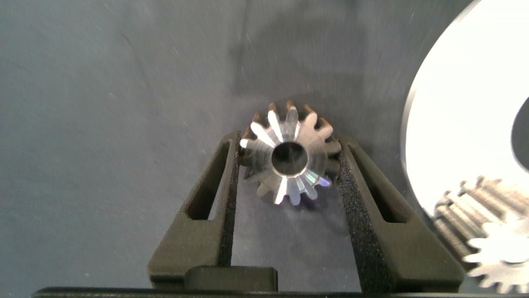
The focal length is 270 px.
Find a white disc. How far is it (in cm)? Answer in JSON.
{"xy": [469, 92], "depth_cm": 11.6}
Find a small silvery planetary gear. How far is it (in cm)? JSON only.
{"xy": [287, 151], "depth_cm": 12.3}
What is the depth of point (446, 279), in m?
0.06
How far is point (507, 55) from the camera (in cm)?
11.1
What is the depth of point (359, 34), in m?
0.12
